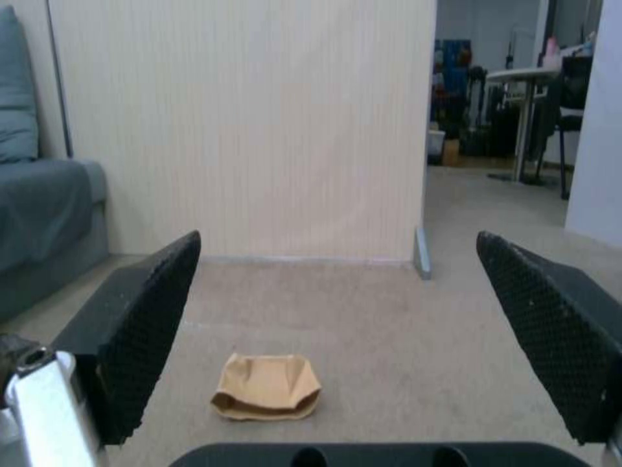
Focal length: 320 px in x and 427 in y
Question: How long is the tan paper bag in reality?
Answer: 0.181 m.

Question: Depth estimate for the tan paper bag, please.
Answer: 0.567 m.

